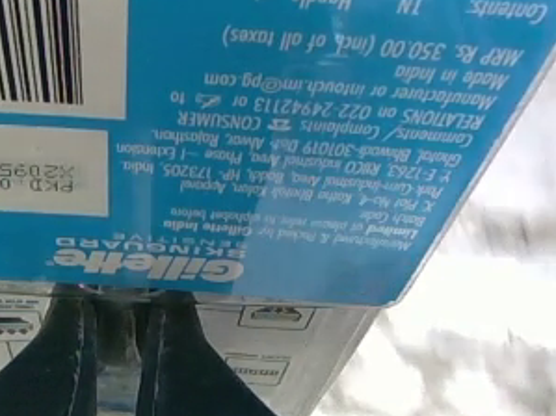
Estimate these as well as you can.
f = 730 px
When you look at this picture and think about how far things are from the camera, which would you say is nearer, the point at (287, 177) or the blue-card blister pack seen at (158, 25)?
the blue-card blister pack seen at (158, 25)
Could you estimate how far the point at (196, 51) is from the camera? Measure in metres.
around 0.078 m
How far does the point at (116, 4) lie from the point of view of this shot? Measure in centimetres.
around 7.2 cm
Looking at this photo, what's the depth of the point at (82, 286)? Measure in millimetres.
around 117 mm
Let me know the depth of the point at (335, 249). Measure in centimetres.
around 11.0 cm
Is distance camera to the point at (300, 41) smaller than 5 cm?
nope
